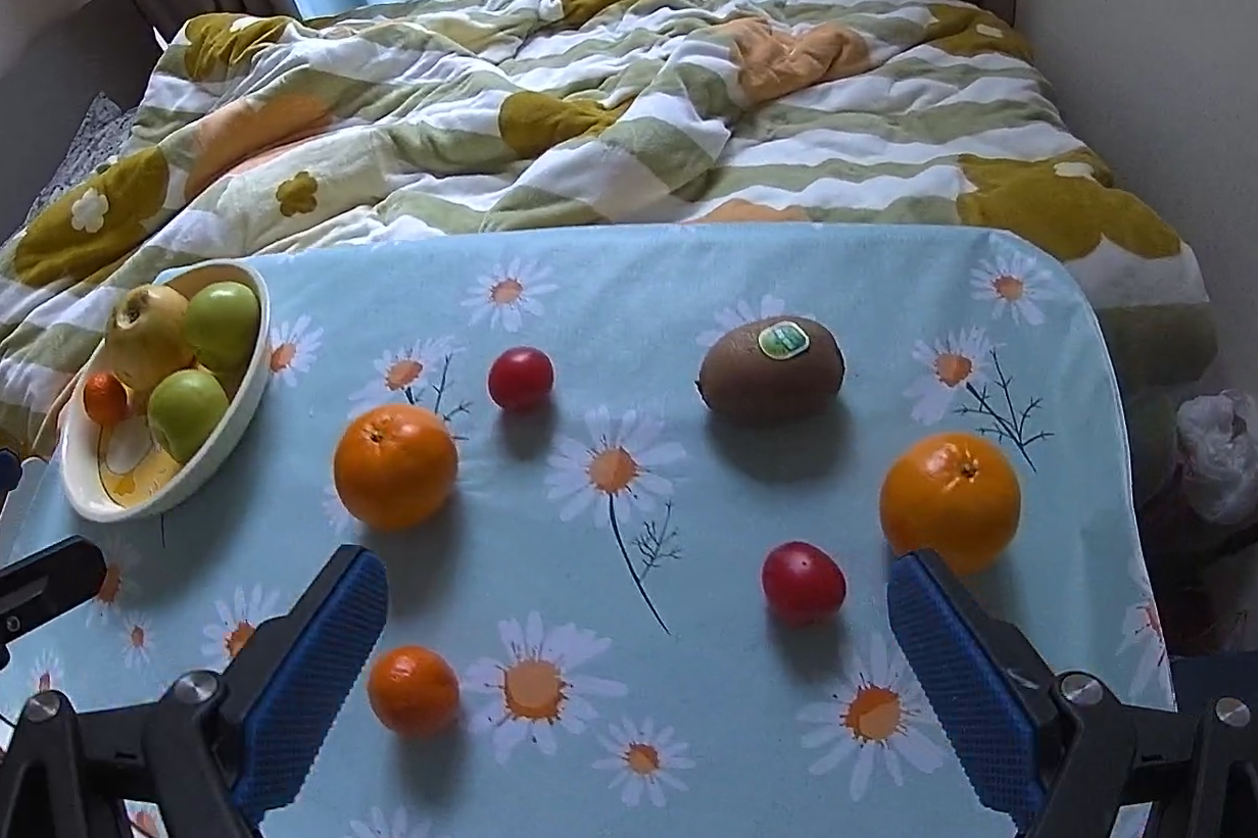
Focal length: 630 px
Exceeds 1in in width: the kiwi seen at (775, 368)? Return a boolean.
true

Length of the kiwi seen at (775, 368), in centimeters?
around 6.5cm

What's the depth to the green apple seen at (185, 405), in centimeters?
around 27.5cm

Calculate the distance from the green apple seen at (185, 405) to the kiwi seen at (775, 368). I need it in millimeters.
around 302mm

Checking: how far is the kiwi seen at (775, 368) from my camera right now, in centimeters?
around 26.2cm

